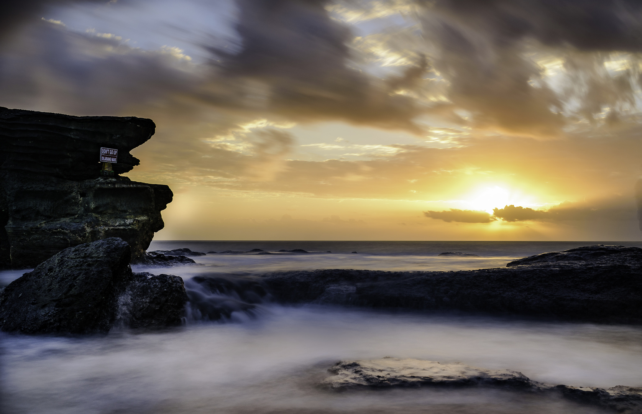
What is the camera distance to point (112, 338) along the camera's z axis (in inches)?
222

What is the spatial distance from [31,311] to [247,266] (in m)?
10.9

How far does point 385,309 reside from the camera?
7.40m

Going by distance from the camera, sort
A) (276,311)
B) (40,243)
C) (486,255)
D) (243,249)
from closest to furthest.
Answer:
(276,311) → (40,243) → (486,255) → (243,249)

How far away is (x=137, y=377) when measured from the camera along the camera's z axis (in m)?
4.32

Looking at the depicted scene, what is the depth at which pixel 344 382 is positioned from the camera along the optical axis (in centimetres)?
369

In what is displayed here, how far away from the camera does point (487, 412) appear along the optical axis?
3131 mm

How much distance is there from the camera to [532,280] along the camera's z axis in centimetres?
709

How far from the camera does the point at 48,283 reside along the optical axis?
584 cm

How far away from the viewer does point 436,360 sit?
490cm

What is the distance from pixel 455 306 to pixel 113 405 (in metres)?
5.83

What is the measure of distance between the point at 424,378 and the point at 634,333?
455cm

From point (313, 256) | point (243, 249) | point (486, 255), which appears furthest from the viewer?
point (243, 249)

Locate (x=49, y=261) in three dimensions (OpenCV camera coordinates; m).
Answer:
(-4.57, 0.92, 6.25)

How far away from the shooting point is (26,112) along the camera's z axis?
13.8 m

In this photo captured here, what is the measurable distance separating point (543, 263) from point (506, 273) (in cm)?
144

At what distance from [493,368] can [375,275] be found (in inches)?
154

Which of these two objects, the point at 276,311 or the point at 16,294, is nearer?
the point at 16,294

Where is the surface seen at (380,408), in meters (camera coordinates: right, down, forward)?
(0.51, 1.73, 3.18)

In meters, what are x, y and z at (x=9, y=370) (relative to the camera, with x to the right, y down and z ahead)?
(-3.74, 1.97, 4.45)

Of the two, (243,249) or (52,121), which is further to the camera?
(243,249)

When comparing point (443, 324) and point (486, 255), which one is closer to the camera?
point (443, 324)

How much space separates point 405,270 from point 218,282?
7.02m
